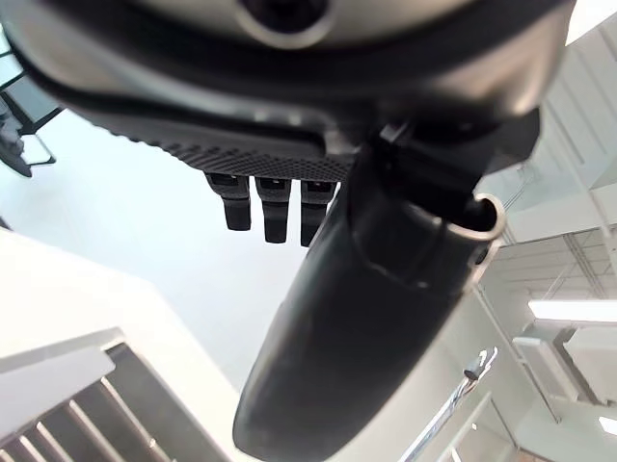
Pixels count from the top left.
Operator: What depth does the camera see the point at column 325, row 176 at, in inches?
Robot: about 3.5 in
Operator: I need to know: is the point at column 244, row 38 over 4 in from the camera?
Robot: no
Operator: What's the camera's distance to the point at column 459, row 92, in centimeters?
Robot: about 4.6 cm
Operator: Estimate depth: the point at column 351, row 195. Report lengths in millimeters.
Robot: about 62 mm
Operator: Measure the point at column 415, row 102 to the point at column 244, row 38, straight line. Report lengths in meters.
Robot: about 0.027 m
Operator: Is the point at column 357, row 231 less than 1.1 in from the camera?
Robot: no
